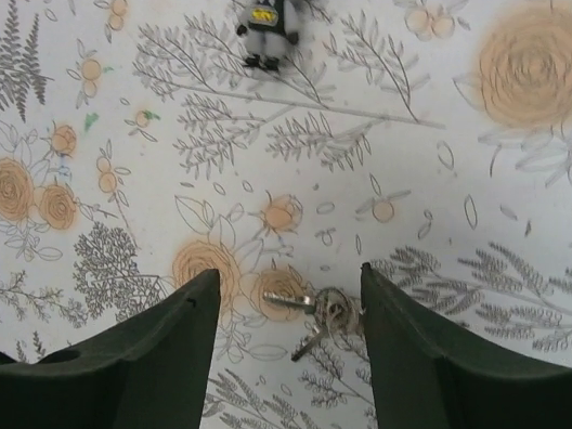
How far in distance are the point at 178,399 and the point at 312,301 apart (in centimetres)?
10.7

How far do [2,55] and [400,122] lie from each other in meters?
0.24

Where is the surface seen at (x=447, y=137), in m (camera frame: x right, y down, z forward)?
(0.064, -0.031, 0.168)

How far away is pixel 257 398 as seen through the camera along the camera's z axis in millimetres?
215

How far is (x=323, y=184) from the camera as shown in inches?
7.46

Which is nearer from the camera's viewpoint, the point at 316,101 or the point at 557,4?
the point at 557,4

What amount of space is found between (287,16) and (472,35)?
2.82 inches

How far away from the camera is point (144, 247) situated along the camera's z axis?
23.2 cm

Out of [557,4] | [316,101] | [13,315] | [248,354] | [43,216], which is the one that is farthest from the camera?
[13,315]

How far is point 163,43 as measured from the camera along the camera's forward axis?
213 mm

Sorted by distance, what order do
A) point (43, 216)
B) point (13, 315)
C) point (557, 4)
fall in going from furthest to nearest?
1. point (13, 315)
2. point (43, 216)
3. point (557, 4)

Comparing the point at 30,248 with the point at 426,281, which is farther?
the point at 30,248

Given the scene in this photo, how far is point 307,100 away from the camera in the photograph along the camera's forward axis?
188 mm

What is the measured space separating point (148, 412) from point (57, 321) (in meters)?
0.22

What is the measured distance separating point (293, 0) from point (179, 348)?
142 millimetres

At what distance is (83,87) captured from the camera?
235mm

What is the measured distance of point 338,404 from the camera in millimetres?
199

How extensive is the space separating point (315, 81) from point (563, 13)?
0.308 feet

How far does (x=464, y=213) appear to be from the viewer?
0.17 metres

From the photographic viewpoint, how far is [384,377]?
4.40 inches

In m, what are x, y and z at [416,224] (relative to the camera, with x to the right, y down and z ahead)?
(0.054, 0.004, 0.176)

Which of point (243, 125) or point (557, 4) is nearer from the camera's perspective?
point (557, 4)

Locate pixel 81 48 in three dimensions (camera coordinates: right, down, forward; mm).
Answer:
(-110, -90, 232)
